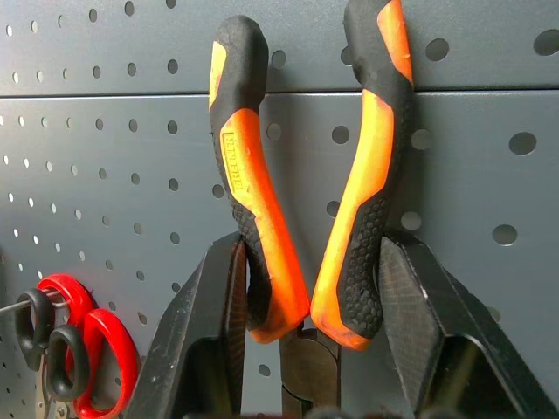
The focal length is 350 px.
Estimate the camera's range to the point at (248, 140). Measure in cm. I'd estimate 9.5 centimeters.
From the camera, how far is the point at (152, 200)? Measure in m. 0.148 meters, roughly.
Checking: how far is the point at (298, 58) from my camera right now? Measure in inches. 4.2 inches from the camera.
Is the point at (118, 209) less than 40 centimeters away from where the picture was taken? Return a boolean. true
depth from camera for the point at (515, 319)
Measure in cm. Roughly 9.5 centimeters from the viewpoint.
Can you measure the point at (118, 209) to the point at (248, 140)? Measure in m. That's roughly 0.096 meters.
